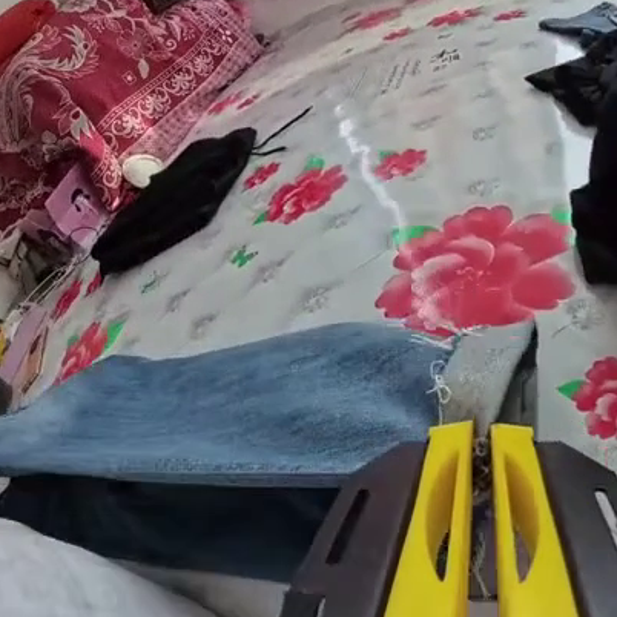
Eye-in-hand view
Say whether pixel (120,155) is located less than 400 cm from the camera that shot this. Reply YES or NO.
YES
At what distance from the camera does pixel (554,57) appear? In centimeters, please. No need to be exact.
It's 76 cm away.
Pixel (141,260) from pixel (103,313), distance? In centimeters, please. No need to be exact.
roughly 15 cm
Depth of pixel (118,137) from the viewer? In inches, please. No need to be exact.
Approximately 59 in.
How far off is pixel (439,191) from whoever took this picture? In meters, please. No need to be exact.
I'd say 0.61 m.
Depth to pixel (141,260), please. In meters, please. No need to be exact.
About 1.05 m.
